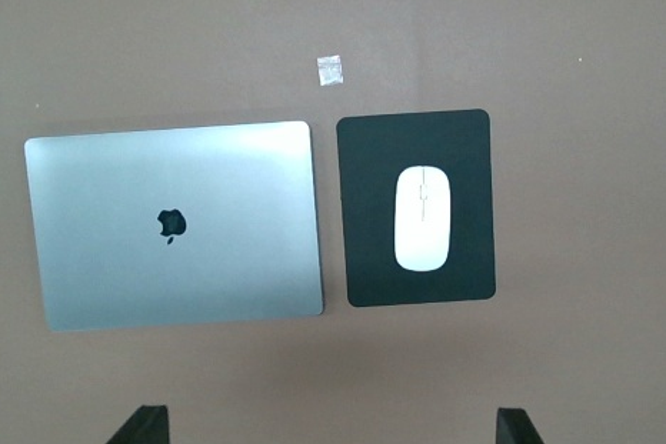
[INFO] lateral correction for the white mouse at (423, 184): right
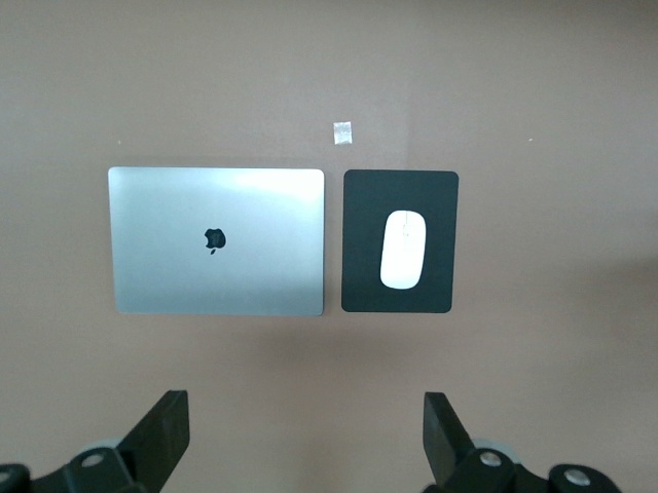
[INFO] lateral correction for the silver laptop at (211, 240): left
